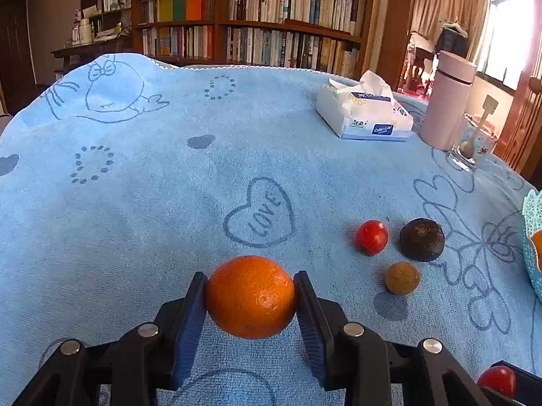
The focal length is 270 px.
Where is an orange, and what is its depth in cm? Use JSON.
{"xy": [249, 293], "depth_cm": 9.9}
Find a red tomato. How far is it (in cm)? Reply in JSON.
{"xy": [371, 238], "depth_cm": 19.1}
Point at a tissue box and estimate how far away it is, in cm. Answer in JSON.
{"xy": [361, 115], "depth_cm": 31.1}
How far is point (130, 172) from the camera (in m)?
0.249
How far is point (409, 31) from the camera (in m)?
0.966
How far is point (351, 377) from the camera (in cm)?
6.0
